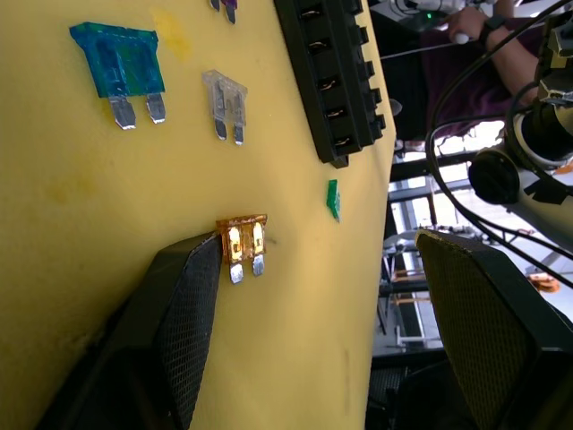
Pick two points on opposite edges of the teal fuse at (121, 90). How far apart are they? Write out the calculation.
Physical span ≈ 2.2 cm
Endpoints: (112, 26), (127, 128)
Span in pixels = √((127 − 112)² + (128 − 26)²) = 103 px
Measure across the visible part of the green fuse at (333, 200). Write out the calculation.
Physical span ≈ 2.1 cm
Endpoints: (333, 180), (333, 215)
Span in pixels = 215 − 180 = 35 px
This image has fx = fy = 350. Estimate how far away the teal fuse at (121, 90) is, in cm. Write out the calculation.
Distance = focal length × physical span ÷ span in pixels = 350 × 2.2 ÷ 103 = 7.5 cm
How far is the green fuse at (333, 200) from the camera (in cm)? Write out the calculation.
Distance = focal length × physical span ÷ span in pixels = 350 × 2.1 ÷ 35 = 21.0 cm
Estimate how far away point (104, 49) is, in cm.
7.4
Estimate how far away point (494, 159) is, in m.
0.369
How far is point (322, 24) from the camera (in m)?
0.174
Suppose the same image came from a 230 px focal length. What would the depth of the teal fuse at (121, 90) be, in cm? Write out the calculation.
Distance = focal length × physical span ÷ span in pixels = 230 × 2.2 ÷ 103 = 4.9 cm
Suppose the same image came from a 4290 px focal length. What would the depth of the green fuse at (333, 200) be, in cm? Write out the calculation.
Distance = focal length × physical span ÷ span in pixels = 4290 × 2.1 ÷ 35 = 257.4 cm
